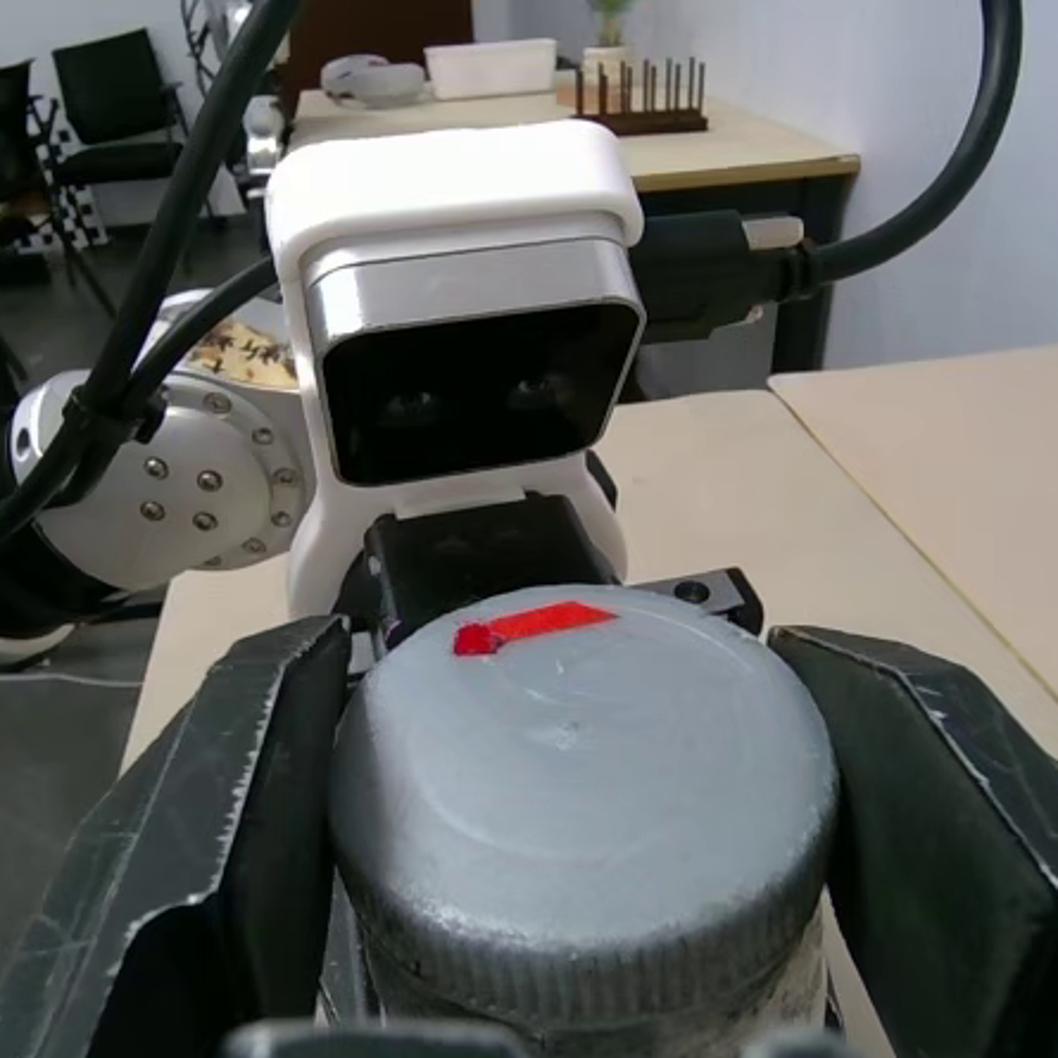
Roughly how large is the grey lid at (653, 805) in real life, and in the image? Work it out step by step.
True size ≈ 4.3 cm
Endpoints: (331, 805), (835, 805)
Size in pixels = 835 - 331 = 504 px
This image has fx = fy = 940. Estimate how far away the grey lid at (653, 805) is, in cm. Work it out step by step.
Distance = focal length × true size / size in pixels = 940 × 4.3 / 504 = 8.0 cm
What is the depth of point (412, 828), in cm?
7.8
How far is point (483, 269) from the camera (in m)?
0.116
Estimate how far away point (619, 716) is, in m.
0.087
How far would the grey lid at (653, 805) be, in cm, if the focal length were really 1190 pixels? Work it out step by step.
Distance = focal length × true size / size in pixels = 1190 × 4.3 / 504 = 10.2 cm
